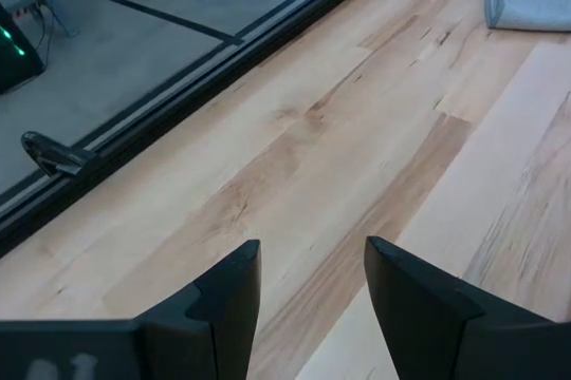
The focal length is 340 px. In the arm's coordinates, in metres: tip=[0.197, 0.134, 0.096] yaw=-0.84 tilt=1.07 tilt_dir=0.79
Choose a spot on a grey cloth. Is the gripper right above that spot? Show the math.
Grey cloth: pixel (533, 15)
Where the gripper would land: (318, 353)
Error right in the image ~ 0.243 m
Error up in the image ~ 0.307 m
Image right, in the arm's axes = (cos(yaw), sin(yaw)) = (cos(-0.84), sin(-0.84)) = (0.667, -0.745)
Image up, in the arm's axes = (-sin(yaw), cos(yaw)) = (0.745, 0.667)
Move = error right * image right + error up * image up = 0.243 * (0.667, -0.745) + 0.307 * (0.745, 0.667) = (0.391, 0.024) m
New position = tip + move = (0.197, 0.134) + (0.391, 0.024) = (0.588, 0.158) m
Length of the move = sqrt(0.391**2 + 0.024**2) = 0.392 m
Lined up (within 0.02 m)? 0.392 >= 0.02, so no
